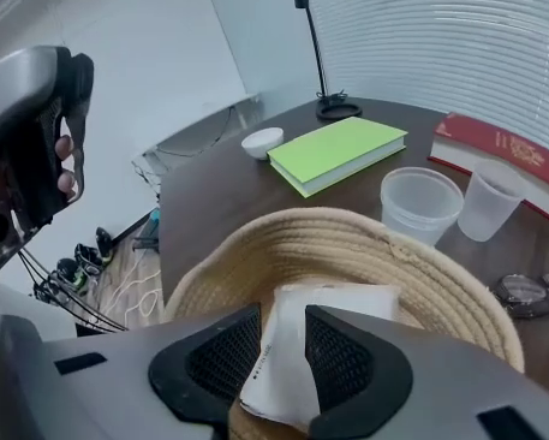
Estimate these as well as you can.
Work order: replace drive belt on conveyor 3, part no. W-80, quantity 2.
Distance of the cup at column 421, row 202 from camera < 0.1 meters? no
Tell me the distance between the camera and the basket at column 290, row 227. The distance from the camera to the basket at column 290, row 227 is 0.138 meters.
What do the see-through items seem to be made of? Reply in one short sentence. They seem to be made of plastic.
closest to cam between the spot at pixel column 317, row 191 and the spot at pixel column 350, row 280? Measured from the camera, the closer of the spot at pixel column 317, row 191 and the spot at pixel column 350, row 280 is the spot at pixel column 350, row 280.
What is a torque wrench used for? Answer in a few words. Tightening bolts to a set torque
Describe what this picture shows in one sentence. A gripper reaches over a woven basket holding a white packet, on a dark table with two books, a white bowl and clear containers.
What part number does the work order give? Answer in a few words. W-80
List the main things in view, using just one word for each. Gripper, basket, packet, books, bowl, cup, tub, table, blinds, cables
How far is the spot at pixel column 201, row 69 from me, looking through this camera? The estimated depth of the spot at pixel column 201, row 69 from the camera is 1.296 meters.
